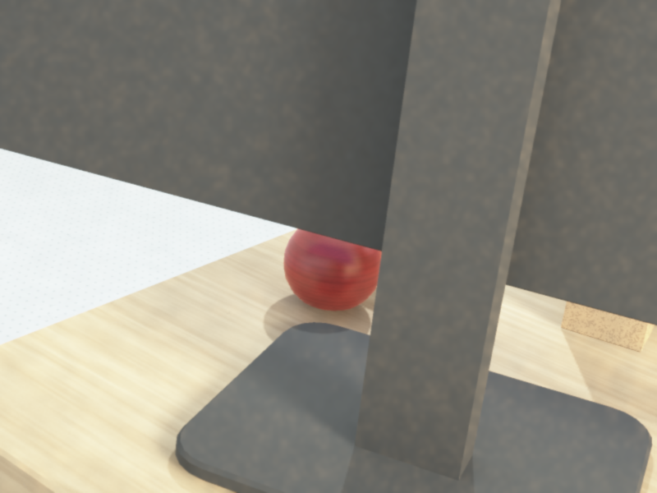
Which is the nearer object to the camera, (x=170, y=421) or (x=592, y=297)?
(x=592, y=297)

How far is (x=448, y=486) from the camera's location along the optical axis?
510 millimetres

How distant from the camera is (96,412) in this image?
1.810ft

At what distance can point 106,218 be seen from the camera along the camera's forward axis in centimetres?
230.1

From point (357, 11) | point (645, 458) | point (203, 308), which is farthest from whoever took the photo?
point (203, 308)

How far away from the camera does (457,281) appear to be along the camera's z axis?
0.478 meters

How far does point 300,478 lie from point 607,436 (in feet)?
0.572

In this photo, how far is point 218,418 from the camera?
0.541 m

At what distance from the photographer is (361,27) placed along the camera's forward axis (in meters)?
0.484

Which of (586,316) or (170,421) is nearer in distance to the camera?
(170,421)

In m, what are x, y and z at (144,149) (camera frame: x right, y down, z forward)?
(-0.096, -0.051, 0.554)

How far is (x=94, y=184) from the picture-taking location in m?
2.473

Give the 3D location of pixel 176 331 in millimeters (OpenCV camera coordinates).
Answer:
(-92, 52, 640)

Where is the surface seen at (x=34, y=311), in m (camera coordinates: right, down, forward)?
(-0.526, 0.117, 1.886)

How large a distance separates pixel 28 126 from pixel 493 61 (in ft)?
0.896

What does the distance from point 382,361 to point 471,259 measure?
7.3 centimetres

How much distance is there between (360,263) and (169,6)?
8.32 inches

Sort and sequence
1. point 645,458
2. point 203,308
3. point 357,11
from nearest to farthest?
1. point 357,11
2. point 645,458
3. point 203,308

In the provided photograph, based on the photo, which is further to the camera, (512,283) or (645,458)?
(645,458)

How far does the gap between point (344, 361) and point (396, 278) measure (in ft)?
0.429

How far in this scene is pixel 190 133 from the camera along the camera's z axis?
540 mm

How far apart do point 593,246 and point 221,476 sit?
204 millimetres

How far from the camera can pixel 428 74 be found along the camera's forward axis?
0.451 m
